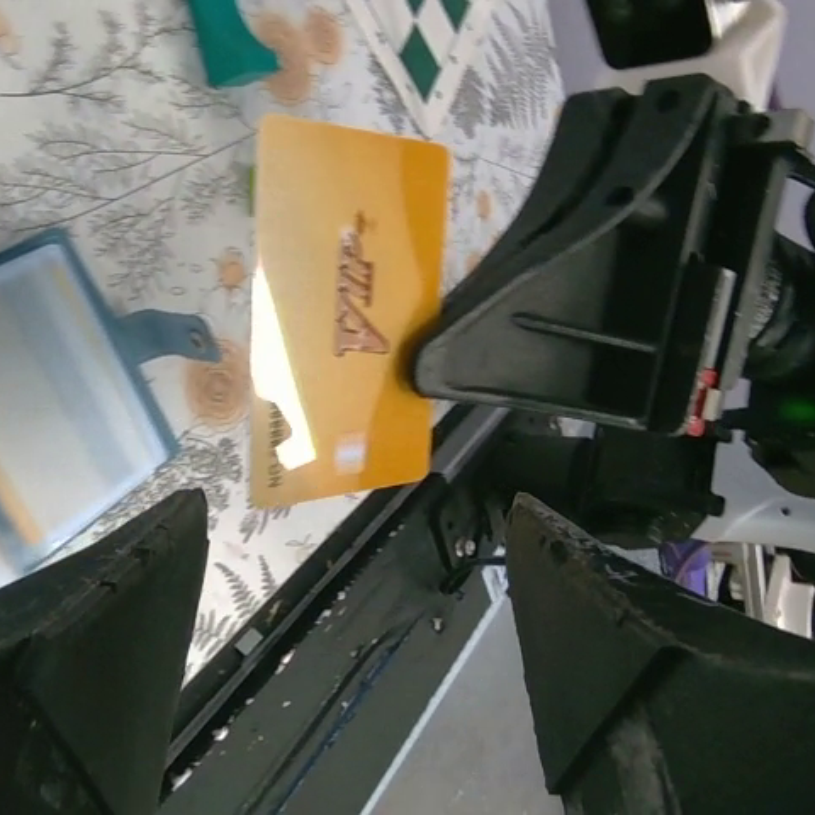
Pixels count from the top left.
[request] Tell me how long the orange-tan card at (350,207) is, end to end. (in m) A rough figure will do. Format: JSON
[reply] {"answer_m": 0.08}
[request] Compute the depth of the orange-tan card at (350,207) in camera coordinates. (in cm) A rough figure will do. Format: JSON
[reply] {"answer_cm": 16}
